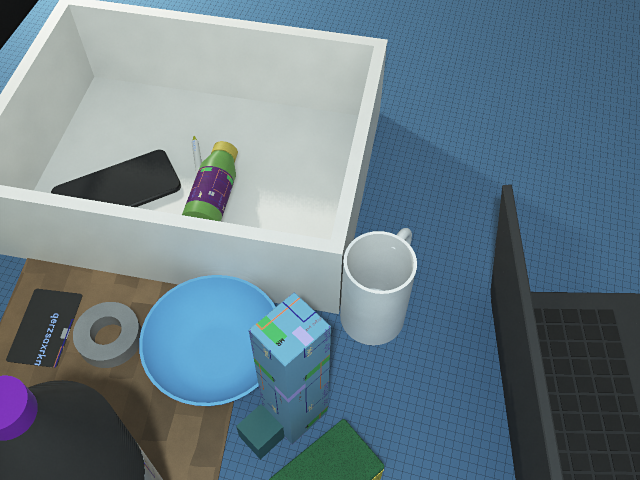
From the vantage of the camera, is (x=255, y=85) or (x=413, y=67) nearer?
(x=255, y=85)

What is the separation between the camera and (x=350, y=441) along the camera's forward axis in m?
0.63

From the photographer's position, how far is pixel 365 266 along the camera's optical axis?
2.339ft

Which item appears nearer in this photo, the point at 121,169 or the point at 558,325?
the point at 558,325

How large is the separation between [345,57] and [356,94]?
5.9 cm

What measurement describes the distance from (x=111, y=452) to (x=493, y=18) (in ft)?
2.73

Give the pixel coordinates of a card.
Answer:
[44,328]

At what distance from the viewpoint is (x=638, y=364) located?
27.49 inches

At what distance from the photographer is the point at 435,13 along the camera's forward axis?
3.323 ft

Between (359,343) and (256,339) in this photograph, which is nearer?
(256,339)

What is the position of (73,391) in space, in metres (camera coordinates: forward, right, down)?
(0.425, -0.151, 0.093)

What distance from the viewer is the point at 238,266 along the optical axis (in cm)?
69.8

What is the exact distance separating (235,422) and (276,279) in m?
0.15

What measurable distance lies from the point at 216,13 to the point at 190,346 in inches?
20.93

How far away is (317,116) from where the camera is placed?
2.937ft

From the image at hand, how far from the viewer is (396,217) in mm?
811

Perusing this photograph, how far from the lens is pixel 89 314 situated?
0.71 metres

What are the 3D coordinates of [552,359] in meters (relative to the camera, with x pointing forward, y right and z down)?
(0.701, 0.235, 0.121)
